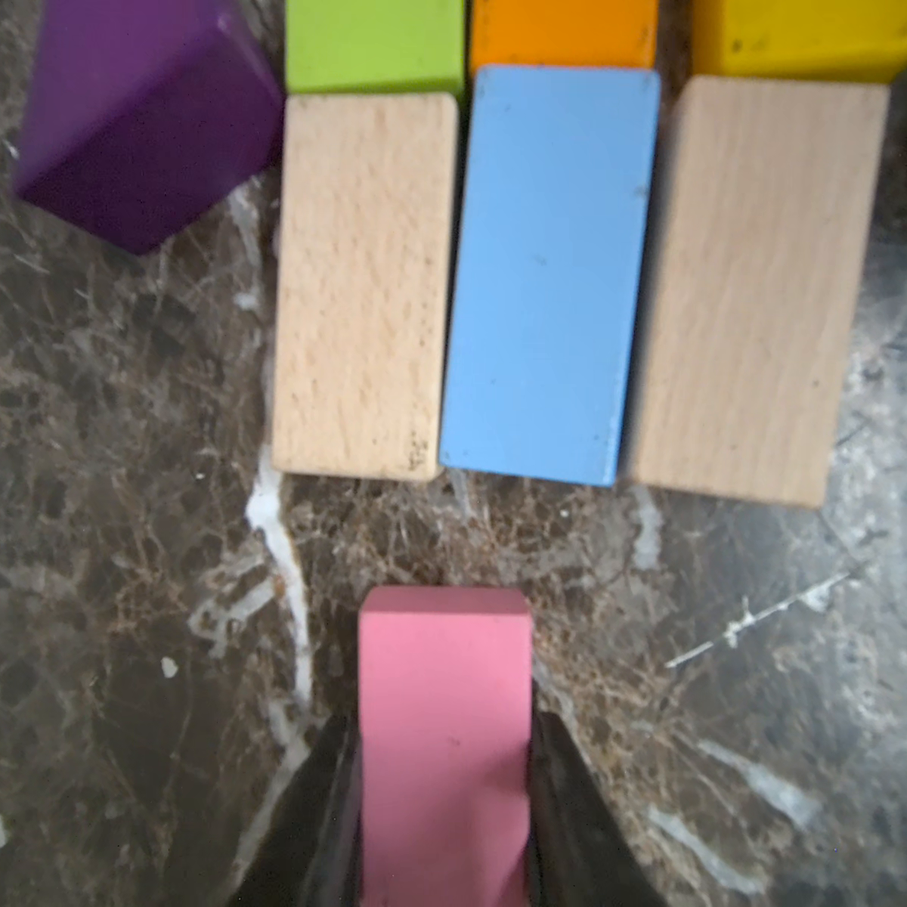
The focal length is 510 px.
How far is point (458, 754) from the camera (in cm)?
8.4
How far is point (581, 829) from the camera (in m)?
0.066
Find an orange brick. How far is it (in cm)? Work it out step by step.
Pixel: (531, 32)
Edge pixels: (472, 35), (655, 35)
Span in the image = 655 - 472 = 183 px
Actual span ≈ 2.8 cm
Distance from the camera = focal length · actual span / span in the image = 510 · 2.8 / 183 = 7.8 cm
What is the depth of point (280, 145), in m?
0.098
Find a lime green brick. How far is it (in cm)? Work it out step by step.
Pixel: (360, 45)
Edge pixels: (287, 46), (464, 48)
Span in the image = √((464 - 287)² + (48 - 46)²) = 177 px
Actual span ≈ 3.0 cm
Distance from the camera = focal length · actual span / span in the image = 510 · 3.0 / 177 = 8.6 cm
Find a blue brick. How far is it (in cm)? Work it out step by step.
Pixel: (561, 137)
Edge pixels: (459, 260), (639, 279)
Span in the image = √((639 - 459)² + (279 - 260)²) = 181 px
Actual span ≈ 2.8 cm
Distance from the camera = focal length · actual span / span in the image = 510 · 2.8 / 181 = 7.9 cm
